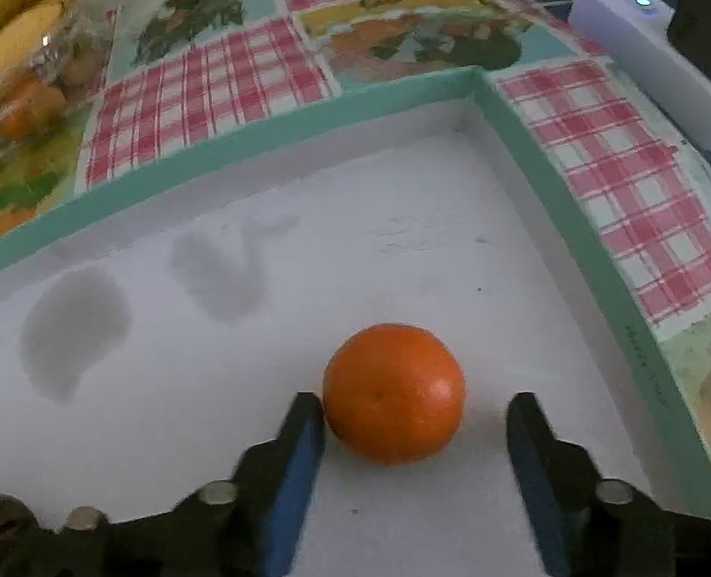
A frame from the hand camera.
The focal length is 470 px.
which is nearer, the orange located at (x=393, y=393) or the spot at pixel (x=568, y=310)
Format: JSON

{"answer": "orange located at (x=393, y=393)"}

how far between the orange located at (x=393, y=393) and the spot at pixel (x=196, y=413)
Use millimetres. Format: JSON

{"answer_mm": 70}

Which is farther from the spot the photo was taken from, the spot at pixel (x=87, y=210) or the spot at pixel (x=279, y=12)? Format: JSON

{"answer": "spot at pixel (x=279, y=12)"}

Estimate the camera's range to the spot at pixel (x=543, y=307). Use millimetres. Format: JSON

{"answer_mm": 137}

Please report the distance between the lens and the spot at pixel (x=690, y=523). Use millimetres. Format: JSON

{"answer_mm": 58}

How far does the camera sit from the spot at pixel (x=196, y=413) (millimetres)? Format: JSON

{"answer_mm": 136}

